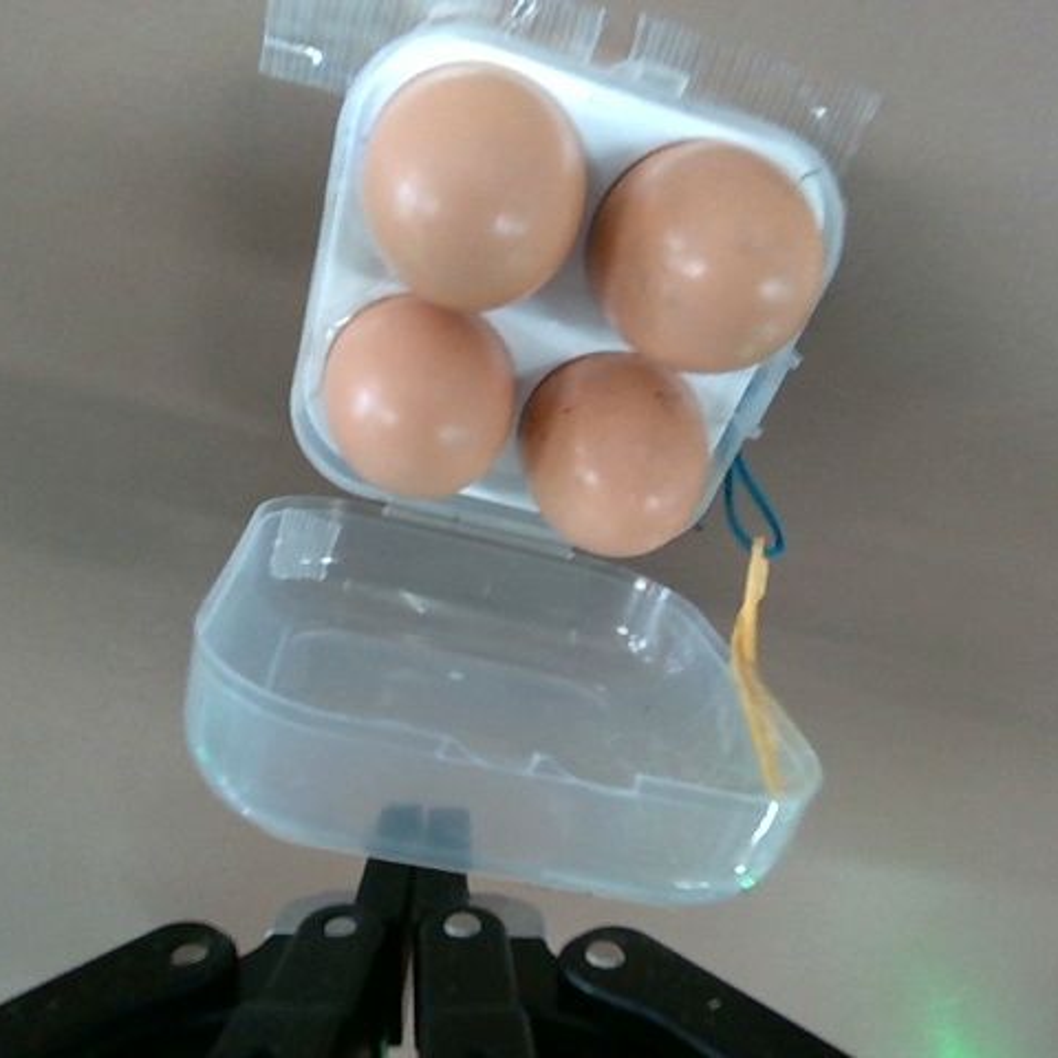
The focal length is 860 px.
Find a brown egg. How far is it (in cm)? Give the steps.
Location: (474, 186)
Edges: (469, 311), (481, 62)
Size in pixels = √((481 - 469)² + (311 - 62)²) = 249 px
Real size ≈ 4.3 cm
Depth = focal length × real size / size in pixels = 860 × 4.3 / 249 = 14.9 cm
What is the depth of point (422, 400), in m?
0.173
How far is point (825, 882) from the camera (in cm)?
37.0
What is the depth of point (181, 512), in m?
0.251
